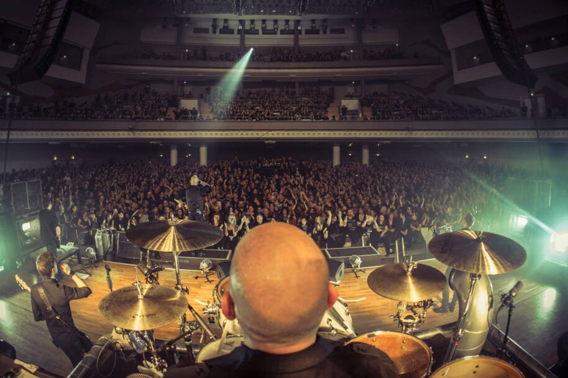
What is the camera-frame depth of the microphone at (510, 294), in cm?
315.2
